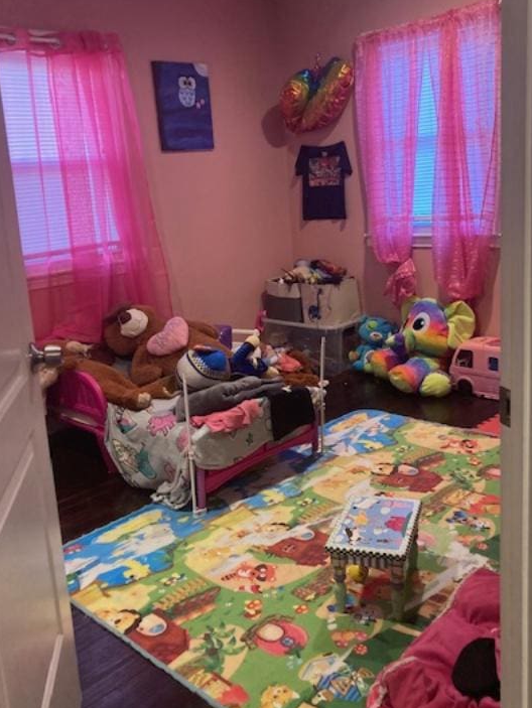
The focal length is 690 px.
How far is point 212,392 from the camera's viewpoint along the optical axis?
9.69ft

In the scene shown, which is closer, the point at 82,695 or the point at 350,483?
the point at 82,695

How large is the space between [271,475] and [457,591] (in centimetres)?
136

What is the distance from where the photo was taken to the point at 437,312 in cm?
422

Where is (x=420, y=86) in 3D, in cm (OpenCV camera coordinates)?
(92, -160, 409)

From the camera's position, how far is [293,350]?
13.5ft

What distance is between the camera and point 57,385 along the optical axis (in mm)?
3486

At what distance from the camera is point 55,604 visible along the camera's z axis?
161cm

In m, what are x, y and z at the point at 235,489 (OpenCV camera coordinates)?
(-0.13, 0.59, 3.02)

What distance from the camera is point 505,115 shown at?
91 centimetres

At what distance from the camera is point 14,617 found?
4.09 ft

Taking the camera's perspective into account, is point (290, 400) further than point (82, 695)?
Yes

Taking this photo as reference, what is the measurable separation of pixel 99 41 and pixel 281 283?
1.91 metres

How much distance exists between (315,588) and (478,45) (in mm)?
3051

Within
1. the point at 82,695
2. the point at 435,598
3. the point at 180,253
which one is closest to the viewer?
the point at 82,695

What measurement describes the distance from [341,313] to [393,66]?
1.58 metres

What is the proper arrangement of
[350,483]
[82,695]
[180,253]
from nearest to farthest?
1. [82,695]
2. [350,483]
3. [180,253]

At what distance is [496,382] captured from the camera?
383 centimetres

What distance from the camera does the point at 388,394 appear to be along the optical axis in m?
4.14

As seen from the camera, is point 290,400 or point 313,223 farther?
point 313,223

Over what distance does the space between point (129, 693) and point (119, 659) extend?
0.51ft

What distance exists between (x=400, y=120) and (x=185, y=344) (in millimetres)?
1993

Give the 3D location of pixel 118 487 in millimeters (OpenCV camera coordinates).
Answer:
(-667, 604, 3142)
